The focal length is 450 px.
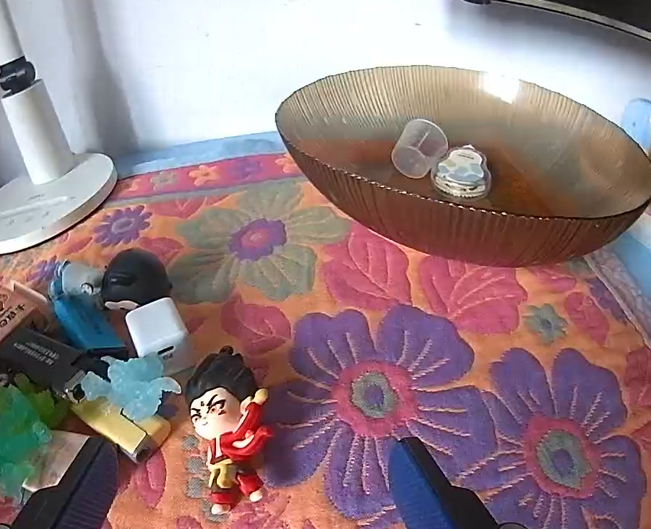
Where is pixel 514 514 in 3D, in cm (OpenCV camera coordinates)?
(8.0, 9.4, 14.5)

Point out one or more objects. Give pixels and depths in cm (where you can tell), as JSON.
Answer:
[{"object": "brown glass bowl", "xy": [496, 235]}, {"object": "yellow lighter", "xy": [121, 428], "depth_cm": 16.8}, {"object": "white cube charger", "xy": [158, 337], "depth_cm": 19.3}, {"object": "clear cup", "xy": [417, 147]}, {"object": "red-robed figurine", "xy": [233, 428], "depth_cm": 16.2}, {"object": "small badge", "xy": [460, 173], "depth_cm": 32.5}]

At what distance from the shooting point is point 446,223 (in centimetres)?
19.8

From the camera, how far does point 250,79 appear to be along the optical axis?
0.43 meters

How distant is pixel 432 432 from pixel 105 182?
12.86 inches

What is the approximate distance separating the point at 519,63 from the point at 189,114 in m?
0.38

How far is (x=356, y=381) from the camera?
0.656ft

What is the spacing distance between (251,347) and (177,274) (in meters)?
0.08

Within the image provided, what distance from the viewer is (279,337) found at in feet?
0.73

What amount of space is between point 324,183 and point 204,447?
146mm

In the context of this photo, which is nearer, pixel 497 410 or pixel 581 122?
pixel 497 410

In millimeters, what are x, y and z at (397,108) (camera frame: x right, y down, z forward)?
(69, -143, 387)

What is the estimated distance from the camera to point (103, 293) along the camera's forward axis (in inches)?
8.71

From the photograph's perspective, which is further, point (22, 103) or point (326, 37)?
point (326, 37)

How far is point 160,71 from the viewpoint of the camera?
41.2 cm

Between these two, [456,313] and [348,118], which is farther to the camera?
[348,118]

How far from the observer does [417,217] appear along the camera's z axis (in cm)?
20.3

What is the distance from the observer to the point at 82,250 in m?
0.30
